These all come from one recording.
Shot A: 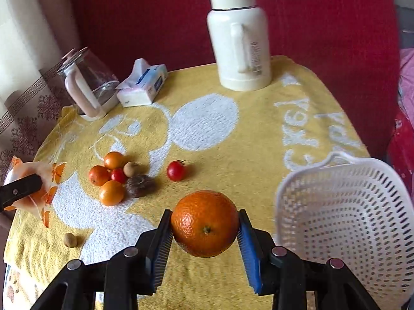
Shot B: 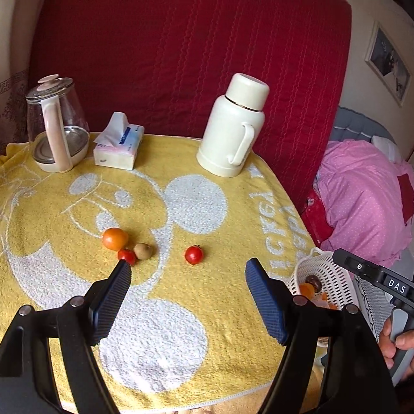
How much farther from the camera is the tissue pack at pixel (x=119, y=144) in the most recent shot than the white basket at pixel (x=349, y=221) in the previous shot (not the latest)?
8.1 inches.
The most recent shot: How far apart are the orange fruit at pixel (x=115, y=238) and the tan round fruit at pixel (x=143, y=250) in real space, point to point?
About 1.9 inches.
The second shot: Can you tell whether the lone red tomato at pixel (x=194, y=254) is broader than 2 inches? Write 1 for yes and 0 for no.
0
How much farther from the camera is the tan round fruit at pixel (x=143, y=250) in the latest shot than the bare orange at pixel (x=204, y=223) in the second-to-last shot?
7.6 inches.
